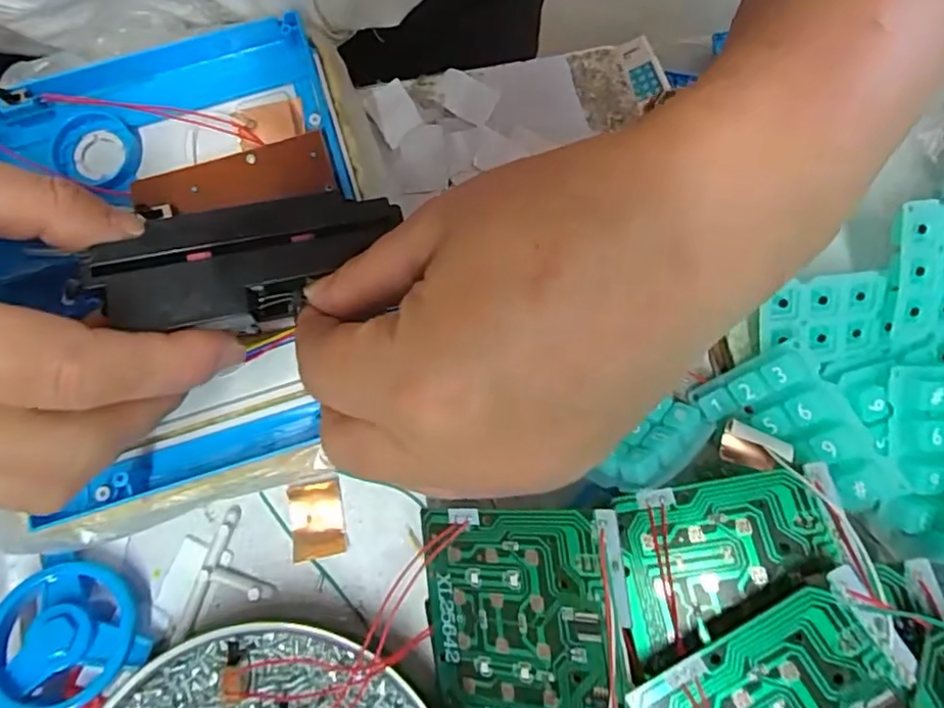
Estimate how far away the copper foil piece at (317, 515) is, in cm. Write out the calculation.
Edges: (311, 482), (322, 559)
True span ≈ 3.1 cm
Span in the image = √((322 − 311)² + (559 − 482)²) = 78 px
Focal length ≈ 610 px
Depth = focal length × true span / span in the image = 610 × 3.1 / 78 = 24.2 cm
